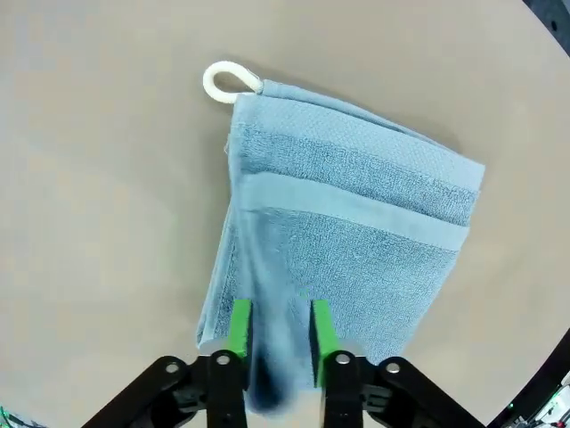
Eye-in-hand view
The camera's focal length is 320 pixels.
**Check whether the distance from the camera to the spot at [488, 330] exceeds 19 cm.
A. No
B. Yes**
B

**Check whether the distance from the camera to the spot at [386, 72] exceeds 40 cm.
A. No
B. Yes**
A

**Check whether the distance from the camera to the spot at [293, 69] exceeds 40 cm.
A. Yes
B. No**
B

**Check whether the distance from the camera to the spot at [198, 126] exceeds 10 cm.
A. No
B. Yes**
B

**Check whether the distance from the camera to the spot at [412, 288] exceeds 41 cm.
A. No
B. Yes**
A

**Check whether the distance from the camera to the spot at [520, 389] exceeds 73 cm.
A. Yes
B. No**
B

